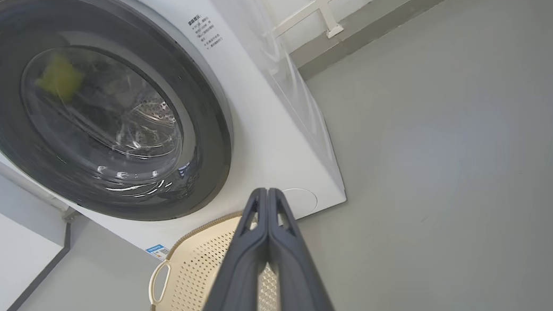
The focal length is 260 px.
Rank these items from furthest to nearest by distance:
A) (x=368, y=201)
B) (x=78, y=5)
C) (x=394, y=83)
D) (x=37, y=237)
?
(x=37, y=237) → (x=394, y=83) → (x=368, y=201) → (x=78, y=5)

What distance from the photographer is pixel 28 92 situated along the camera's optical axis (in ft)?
1.38

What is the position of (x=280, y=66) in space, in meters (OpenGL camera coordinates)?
(0.008, 0.191, -0.558)

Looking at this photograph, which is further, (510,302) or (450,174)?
(450,174)

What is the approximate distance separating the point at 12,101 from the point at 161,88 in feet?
0.95

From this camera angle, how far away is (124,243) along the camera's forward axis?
1062 mm

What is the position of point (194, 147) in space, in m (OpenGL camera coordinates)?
(-0.145, 0.014, -0.452)

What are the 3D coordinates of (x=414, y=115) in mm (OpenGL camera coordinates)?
(348, 100, -679)

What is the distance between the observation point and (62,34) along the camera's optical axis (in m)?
0.33

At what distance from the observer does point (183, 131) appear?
436mm

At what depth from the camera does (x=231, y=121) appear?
431 mm

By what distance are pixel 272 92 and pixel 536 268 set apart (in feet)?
1.43

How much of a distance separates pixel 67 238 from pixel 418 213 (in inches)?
74.34

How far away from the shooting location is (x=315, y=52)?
43.94 inches

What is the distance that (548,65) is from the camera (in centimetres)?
55.6

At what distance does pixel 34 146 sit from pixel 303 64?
0.94m

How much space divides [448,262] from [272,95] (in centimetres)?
37.9

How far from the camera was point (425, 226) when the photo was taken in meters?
0.47

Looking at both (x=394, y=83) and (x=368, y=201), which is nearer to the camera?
(x=368, y=201)

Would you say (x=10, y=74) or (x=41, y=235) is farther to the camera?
(x=41, y=235)

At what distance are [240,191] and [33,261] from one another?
65.42 inches

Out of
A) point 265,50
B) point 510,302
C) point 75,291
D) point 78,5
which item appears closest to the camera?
point 78,5

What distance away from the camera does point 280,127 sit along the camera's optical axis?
463 mm
